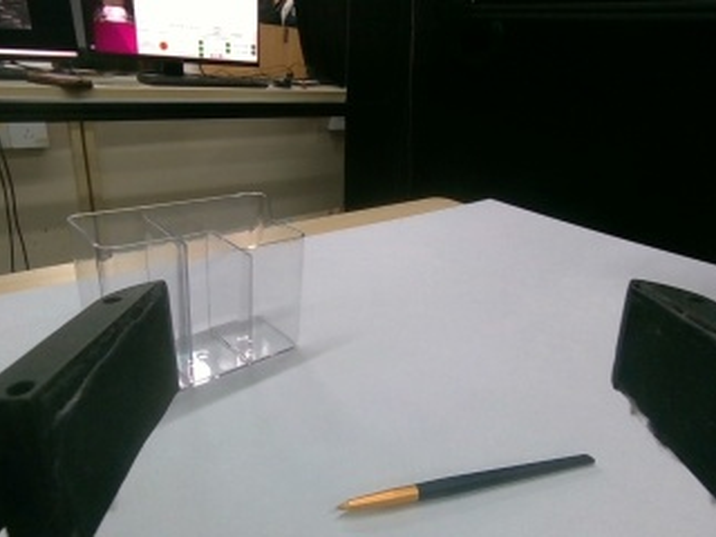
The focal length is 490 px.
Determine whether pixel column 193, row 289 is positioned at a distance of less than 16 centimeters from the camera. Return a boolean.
false
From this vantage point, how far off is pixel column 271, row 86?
186.5 centimeters
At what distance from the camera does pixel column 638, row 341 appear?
7.8 centimeters
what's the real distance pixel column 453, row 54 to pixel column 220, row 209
148.0 centimeters
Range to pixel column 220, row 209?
33.3 centimeters
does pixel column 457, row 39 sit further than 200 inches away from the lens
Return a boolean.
false
